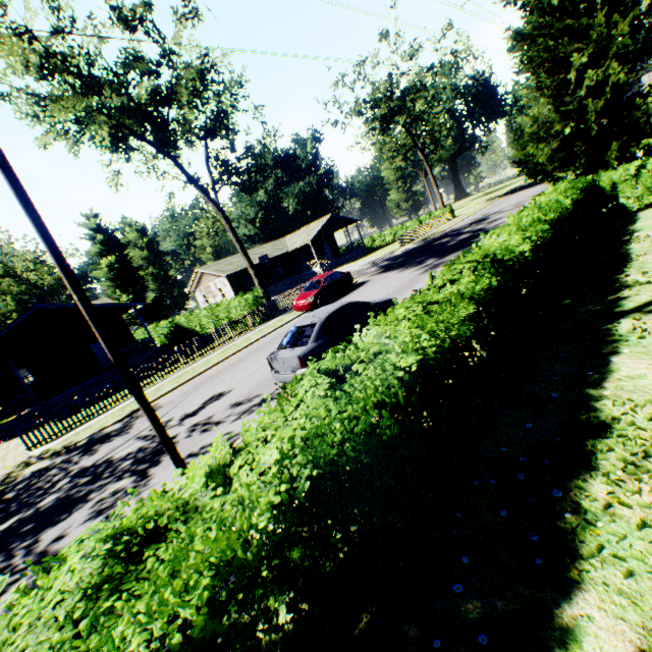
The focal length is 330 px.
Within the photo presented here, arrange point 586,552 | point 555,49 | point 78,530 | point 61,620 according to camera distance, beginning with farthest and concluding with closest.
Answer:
point 555,49 > point 78,530 > point 586,552 > point 61,620

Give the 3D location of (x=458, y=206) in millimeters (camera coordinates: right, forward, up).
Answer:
(28955, 71000, 26070)

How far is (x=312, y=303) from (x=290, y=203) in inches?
1672

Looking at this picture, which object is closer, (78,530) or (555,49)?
(78,530)

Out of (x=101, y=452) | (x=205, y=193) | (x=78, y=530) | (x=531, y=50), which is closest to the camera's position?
(x=78, y=530)

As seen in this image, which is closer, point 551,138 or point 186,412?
point 186,412

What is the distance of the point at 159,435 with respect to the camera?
580 cm

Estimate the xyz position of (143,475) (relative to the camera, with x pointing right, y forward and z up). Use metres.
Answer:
(-4.44, 7.92, -3.63)

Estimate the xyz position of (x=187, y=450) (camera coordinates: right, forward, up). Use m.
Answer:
(-3.49, 8.23, -3.15)

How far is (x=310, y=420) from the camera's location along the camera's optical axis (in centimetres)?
296

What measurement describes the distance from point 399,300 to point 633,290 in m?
7.96

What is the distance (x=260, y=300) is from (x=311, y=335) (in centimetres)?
1465

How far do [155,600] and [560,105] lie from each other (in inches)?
928

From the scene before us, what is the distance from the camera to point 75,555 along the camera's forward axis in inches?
85.0

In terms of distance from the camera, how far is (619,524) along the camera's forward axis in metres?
3.05

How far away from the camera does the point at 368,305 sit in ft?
33.3

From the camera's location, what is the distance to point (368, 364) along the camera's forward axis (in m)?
4.07

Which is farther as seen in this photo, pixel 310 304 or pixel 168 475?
pixel 310 304

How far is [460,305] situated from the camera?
4953mm

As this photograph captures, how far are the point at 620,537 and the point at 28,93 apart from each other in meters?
28.8

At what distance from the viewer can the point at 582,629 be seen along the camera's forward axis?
250 centimetres

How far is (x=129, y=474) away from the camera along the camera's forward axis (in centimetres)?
826

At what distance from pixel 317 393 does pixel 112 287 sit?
72.6 m
